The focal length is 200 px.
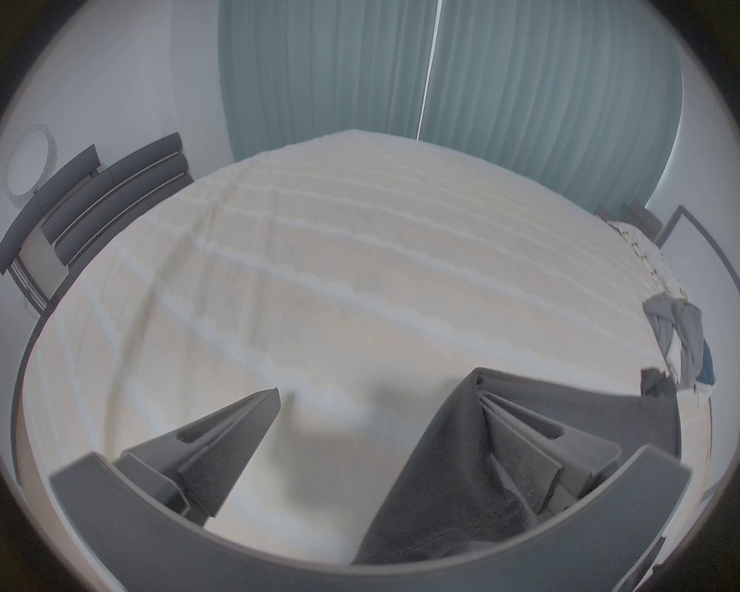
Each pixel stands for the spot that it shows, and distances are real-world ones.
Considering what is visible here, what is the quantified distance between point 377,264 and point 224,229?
0.193m

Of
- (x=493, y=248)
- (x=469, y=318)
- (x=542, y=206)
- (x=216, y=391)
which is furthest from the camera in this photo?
(x=542, y=206)

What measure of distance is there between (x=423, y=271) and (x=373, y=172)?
0.948 feet

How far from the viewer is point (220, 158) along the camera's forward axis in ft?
4.491

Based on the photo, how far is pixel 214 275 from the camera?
0.524 feet

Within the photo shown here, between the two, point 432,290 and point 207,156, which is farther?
point 207,156

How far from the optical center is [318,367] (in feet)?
0.402

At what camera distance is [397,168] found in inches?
15.68

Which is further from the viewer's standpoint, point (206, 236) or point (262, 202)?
point (262, 202)

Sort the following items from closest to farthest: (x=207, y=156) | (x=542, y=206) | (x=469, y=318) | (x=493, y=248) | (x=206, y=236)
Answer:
(x=469, y=318) → (x=206, y=236) → (x=493, y=248) → (x=542, y=206) → (x=207, y=156)

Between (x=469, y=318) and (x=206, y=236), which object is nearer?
(x=469, y=318)

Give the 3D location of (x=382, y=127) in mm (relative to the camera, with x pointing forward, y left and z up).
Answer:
(1002, -84, 1030)

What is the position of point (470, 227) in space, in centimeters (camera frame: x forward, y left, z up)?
(25.6, -14.4, 9.7)

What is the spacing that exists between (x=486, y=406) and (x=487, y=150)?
4.503ft

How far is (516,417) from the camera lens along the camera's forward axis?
0.191 ft

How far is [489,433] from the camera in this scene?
6.8 cm

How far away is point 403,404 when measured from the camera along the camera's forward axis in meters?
0.112

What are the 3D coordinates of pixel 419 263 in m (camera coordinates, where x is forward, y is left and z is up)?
(0.195, -0.050, 0.032)

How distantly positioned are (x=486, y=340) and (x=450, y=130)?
1295mm

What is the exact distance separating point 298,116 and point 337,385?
1.709 meters

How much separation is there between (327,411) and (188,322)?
0.437 ft

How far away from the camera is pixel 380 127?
1.005 metres

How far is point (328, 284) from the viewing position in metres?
0.167
